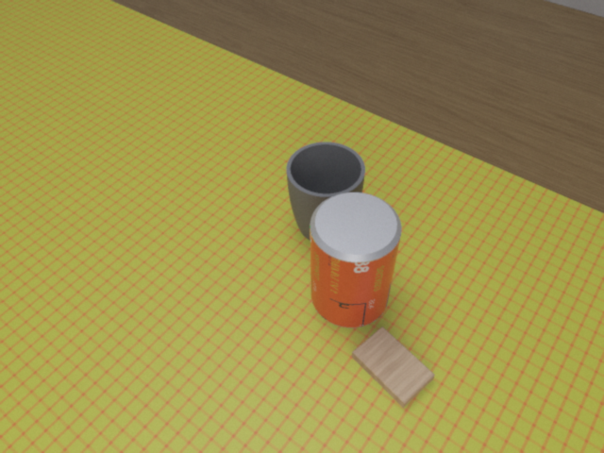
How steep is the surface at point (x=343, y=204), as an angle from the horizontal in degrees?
0
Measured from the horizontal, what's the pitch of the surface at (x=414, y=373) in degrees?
0
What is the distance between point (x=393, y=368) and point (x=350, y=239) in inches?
5
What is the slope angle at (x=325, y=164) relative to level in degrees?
87
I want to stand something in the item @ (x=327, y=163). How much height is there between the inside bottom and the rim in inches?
3
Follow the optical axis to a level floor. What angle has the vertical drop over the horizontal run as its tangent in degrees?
50
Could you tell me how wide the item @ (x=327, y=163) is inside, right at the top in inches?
3
